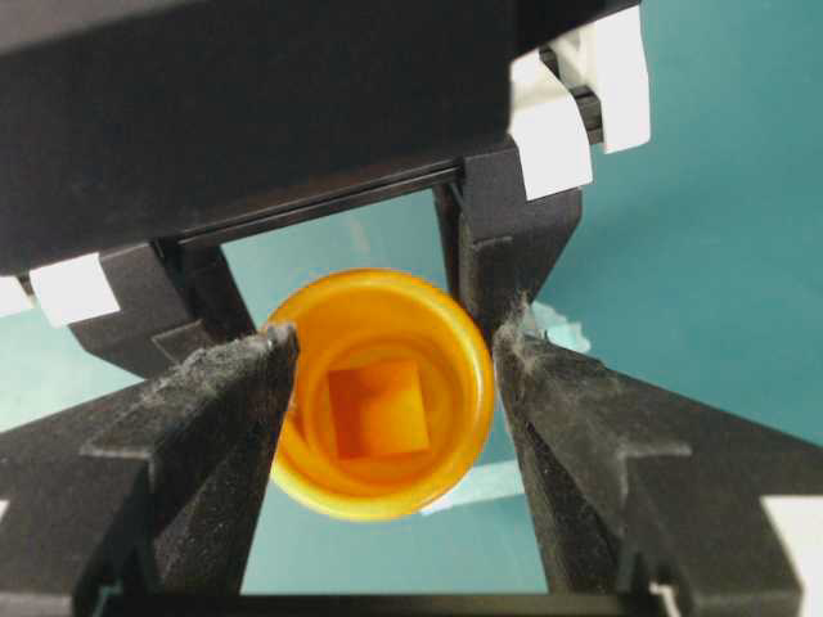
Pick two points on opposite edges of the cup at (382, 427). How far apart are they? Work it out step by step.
Actual size ~ 5.3 cm
Opposite edges: (380, 269), (384, 519)
Size in pixels = sqrt((384 - 380)**2 + (519 - 269)**2) = 250 px
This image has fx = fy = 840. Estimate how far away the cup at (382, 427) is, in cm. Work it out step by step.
Distance = focal length * actual size / size in pixels = 840 * 5.3 / 250 = 17.8 cm
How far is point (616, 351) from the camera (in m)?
0.306
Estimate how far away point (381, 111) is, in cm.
7.6
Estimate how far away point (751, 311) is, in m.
0.304
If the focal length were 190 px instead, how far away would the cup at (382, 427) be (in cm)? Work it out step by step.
Distance = focal length * actual size / size in pixels = 190 * 5.3 / 250 = 4.0 cm
